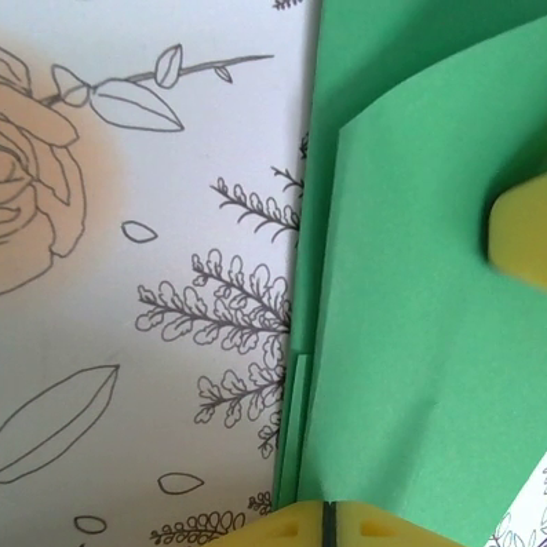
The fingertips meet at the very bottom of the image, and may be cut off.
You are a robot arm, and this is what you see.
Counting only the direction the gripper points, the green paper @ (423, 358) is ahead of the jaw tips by 0.02m.
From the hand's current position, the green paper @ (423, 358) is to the right.
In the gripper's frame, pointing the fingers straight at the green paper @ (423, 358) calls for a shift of 0.02m right and 0.02m up.
